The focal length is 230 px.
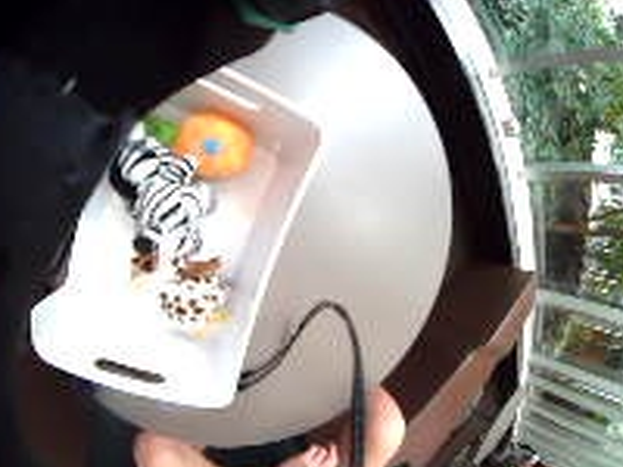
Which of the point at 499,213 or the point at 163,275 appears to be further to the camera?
the point at 499,213

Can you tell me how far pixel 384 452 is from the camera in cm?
36.4

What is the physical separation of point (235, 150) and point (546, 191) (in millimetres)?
1647

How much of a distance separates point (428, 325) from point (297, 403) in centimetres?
88.8

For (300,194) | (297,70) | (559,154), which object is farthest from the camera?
(559,154)

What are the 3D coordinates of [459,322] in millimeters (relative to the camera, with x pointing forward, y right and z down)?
(936, 704, 428)

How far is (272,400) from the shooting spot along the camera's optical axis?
39.8 centimetres

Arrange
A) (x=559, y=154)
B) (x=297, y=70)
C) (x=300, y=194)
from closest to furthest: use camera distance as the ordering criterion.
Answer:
(x=300, y=194) → (x=297, y=70) → (x=559, y=154)

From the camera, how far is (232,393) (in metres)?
0.23

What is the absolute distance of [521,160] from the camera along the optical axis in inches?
39.84

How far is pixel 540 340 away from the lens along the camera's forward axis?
1.38 m

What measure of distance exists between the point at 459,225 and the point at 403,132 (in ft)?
3.44

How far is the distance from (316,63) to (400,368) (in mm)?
1123

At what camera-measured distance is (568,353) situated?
3.573 feet

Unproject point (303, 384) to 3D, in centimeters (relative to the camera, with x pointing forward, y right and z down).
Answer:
(42.0, -2.7, 30.1)

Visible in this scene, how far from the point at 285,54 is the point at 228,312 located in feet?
1.38

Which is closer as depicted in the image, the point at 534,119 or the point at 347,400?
the point at 347,400

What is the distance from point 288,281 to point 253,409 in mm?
268

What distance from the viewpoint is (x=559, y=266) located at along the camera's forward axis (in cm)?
105.4

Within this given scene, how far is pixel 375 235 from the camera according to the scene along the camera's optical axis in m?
0.46

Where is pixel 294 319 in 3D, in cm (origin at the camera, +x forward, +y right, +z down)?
(40.9, -3.4, 15.2)

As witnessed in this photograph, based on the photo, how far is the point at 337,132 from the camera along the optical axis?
1.364 feet

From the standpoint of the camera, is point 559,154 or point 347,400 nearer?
point 347,400
